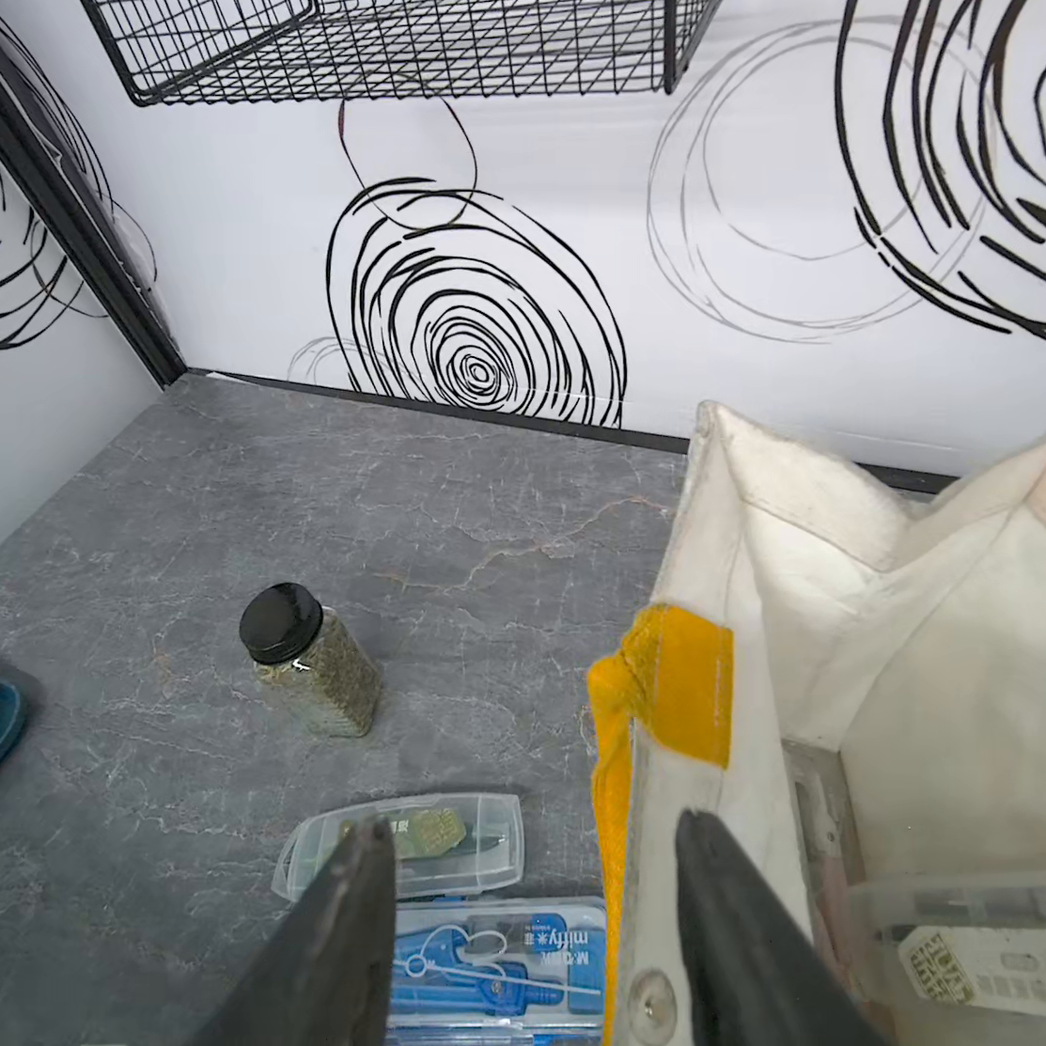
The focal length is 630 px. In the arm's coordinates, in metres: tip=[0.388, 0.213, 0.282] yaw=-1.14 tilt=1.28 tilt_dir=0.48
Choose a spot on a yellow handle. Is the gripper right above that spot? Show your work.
Yellow handle: at (679, 696)
Spot straight below the gripper: below the image
Offset right in the image ~ 0.029 m
Offset up in the image ~ 0.057 m
Image right, in the arm's axes = (cos(yaw), sin(yaw)) = (cos(-1.14), sin(-1.14)) = (0.418, -0.909)
Image up, in the arm's axes = (-sin(yaw), cos(yaw)) = (0.909, 0.418)
Move = offset right * image right + offset up * image up = 0.029 * (0.418, -0.909) + 0.057 * (0.909, 0.418) = (0.064, -0.003) m
Target = tip + move = (0.388, 0.213) + (0.064, -0.003) = (0.452, 0.210) m
Length of the move = sqrt(0.064**2 + (-0.003)**2) = 0.064 m
Lined up (within 0.02 m)? 0.064 >= 0.02, so no
